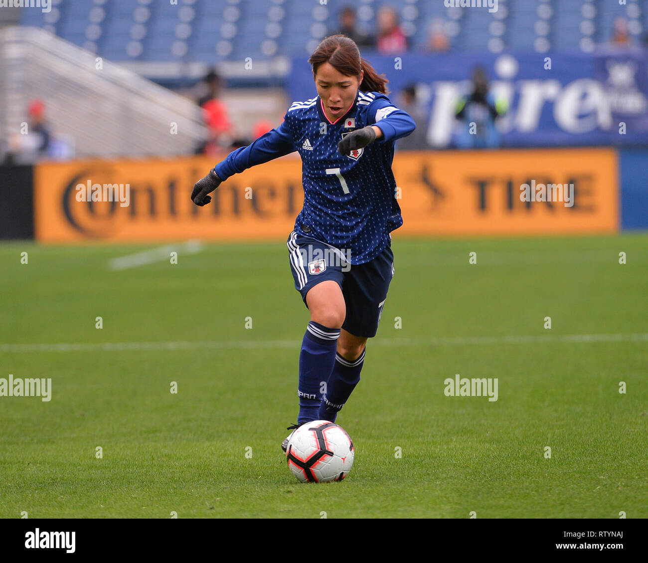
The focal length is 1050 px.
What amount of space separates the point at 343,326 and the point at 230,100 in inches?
721

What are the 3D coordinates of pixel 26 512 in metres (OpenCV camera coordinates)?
(-1.09, 0.85, 3.87)

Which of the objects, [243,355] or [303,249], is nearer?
[303,249]

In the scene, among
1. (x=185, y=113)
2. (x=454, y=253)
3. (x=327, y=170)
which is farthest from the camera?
(x=185, y=113)

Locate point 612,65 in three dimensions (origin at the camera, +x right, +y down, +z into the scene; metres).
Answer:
(5.50, -4.12, 20.08)

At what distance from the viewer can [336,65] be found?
4438 millimetres

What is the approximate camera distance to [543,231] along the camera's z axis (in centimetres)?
1759

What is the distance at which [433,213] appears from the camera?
57.8 ft

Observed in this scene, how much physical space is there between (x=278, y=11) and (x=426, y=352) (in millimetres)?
19849

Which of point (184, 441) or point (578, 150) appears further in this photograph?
point (578, 150)

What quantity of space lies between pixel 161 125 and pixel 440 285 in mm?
11176

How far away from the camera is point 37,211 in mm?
18266

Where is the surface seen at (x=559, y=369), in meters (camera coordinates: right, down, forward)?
(1.55, 0.58, 6.97)

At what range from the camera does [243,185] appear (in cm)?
1772

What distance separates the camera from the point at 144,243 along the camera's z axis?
59.1 ft

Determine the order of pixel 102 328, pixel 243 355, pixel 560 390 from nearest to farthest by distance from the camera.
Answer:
pixel 560 390, pixel 243 355, pixel 102 328

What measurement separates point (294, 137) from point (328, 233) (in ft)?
1.62

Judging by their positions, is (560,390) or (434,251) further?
(434,251)

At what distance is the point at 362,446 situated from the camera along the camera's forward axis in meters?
4.99

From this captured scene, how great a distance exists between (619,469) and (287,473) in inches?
54.3

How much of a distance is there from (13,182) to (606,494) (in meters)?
15.7

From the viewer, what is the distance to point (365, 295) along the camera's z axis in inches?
190

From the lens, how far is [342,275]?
474 centimetres
